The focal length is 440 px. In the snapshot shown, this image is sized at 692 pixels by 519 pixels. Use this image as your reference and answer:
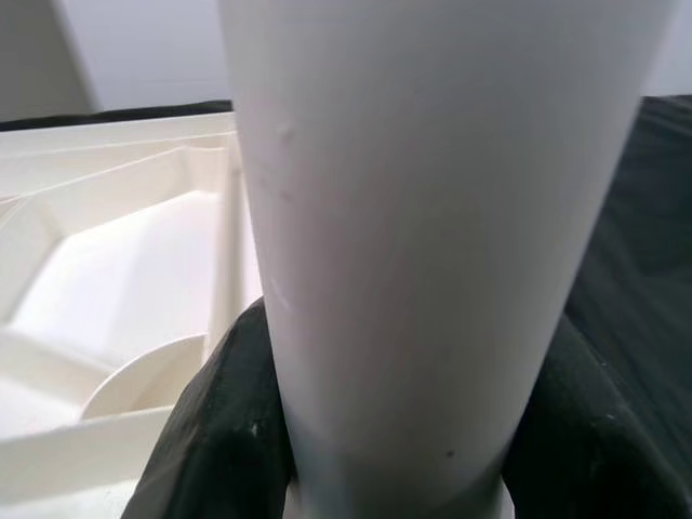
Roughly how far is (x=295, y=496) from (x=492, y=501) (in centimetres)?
3.0

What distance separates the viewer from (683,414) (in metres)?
0.153

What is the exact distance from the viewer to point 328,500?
63 mm

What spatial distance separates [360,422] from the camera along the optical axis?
0.179 feet

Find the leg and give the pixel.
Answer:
(433, 216)

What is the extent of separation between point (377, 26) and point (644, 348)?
194 mm

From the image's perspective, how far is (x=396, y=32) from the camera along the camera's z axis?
0.040m

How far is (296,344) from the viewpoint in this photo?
55mm

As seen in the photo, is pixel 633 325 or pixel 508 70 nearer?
pixel 508 70

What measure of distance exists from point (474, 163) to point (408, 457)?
0.037m

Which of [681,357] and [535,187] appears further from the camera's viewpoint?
[681,357]

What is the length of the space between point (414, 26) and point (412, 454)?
0.160 feet

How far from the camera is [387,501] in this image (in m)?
0.060

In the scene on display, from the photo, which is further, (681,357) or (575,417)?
(681,357)

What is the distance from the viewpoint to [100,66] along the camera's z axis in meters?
0.440

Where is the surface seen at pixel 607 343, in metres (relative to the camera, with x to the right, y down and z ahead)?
(0.109, 0.037, 0.181)

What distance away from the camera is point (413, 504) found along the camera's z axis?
6.0 cm

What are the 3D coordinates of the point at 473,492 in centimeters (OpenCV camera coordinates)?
(1.8, 3.3, 6.1)
